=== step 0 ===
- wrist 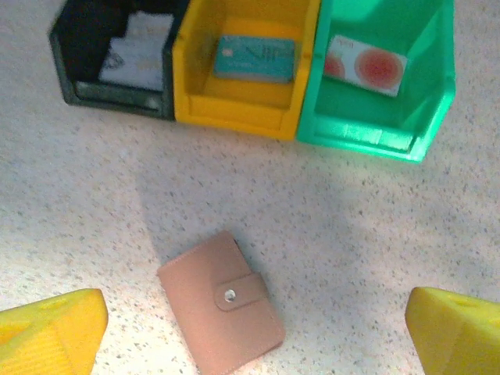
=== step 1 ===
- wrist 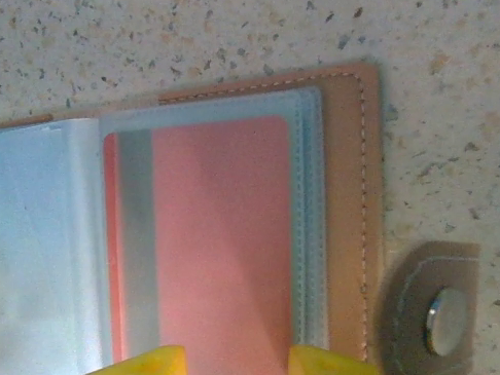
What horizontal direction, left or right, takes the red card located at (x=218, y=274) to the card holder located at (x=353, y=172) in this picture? right
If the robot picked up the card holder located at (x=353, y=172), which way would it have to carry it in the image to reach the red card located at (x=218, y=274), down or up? down
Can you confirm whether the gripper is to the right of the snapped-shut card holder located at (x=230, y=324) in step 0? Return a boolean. true
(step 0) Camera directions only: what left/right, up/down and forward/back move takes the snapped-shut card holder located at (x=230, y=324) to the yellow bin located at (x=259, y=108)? right 26 millimetres; up 187 millimetres; forward 31 millimetres
